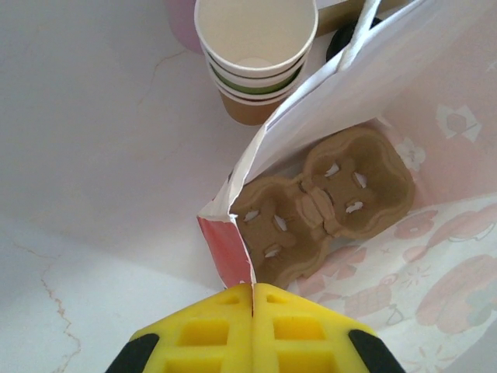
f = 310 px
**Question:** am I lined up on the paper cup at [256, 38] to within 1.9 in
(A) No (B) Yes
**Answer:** A

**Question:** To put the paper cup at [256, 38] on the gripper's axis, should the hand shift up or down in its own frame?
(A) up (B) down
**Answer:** A

